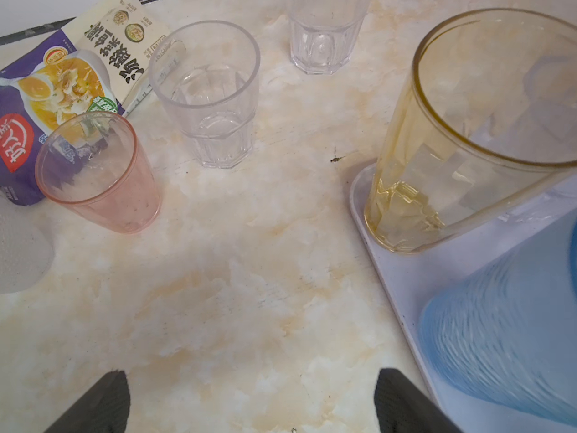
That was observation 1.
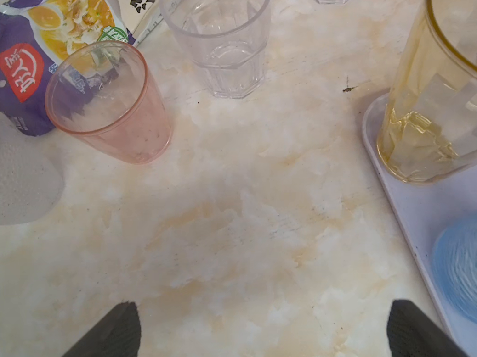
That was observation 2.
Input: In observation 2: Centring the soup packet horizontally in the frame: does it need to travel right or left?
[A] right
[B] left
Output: A
